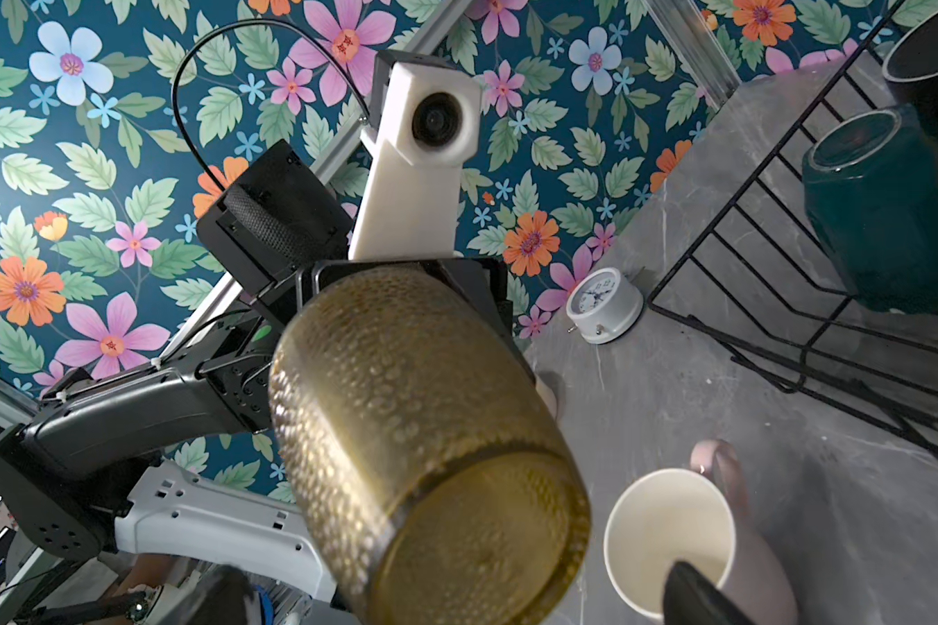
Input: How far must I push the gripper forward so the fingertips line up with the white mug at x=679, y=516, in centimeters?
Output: Around 15.6 cm forward.
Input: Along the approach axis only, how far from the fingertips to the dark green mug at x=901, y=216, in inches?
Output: About 8.1 in along the axis.
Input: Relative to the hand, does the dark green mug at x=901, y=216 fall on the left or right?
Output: Confirmed: right.
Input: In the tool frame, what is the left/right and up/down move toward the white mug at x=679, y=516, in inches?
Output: Move 6.1 in right and 6.3 in down.
